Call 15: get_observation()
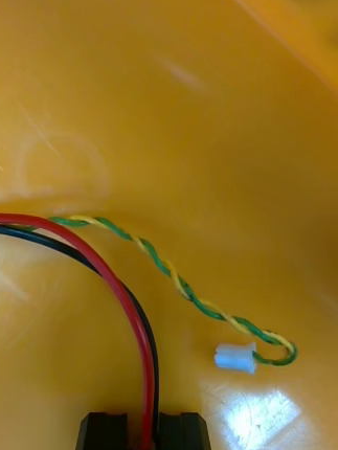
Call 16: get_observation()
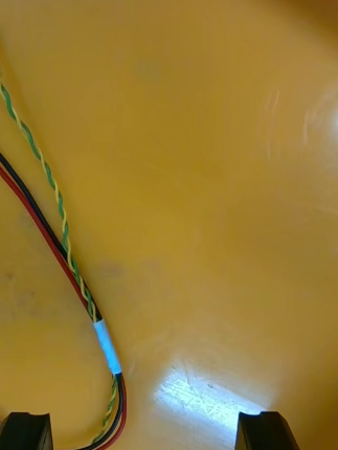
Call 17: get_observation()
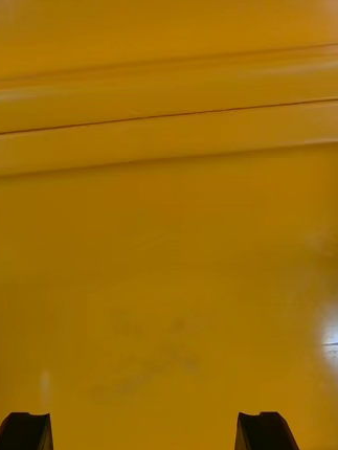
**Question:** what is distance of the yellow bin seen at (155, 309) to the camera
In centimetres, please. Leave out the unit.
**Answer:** 25.0

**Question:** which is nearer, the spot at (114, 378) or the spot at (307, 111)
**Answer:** spot at (307, 111)

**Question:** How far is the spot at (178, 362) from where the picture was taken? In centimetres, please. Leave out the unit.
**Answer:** 26.4

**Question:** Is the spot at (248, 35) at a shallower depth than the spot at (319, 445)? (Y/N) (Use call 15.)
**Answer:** Y

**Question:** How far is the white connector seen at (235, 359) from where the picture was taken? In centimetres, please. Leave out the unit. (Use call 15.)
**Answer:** 9.8

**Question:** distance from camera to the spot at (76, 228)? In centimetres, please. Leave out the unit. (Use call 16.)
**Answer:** 14.7

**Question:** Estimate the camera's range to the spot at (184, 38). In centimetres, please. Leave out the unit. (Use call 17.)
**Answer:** 20.0

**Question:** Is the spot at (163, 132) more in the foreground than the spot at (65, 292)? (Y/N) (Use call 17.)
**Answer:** Y

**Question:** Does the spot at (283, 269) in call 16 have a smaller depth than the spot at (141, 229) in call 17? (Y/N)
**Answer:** Y

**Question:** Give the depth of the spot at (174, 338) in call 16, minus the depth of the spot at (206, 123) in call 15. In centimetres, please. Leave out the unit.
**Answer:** 8.1

